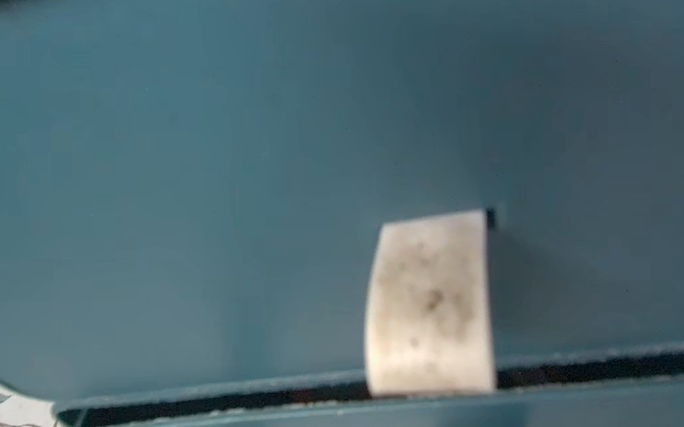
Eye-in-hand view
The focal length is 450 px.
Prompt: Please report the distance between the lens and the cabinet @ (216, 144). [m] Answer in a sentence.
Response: Seen from the camera, the cabinet @ (216, 144) lies at a depth of 0.052 m.

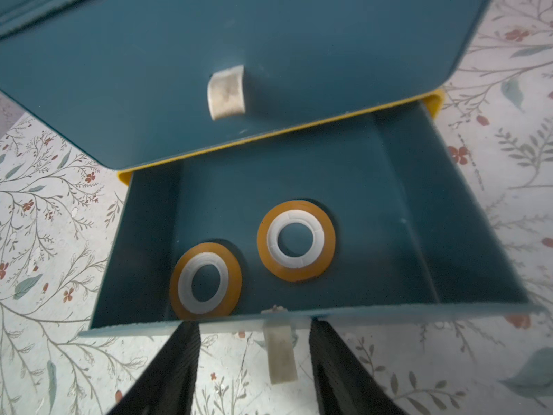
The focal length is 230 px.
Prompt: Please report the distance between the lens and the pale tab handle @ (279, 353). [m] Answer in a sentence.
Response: Seen from the camera, the pale tab handle @ (279, 353) lies at a depth of 0.105 m.

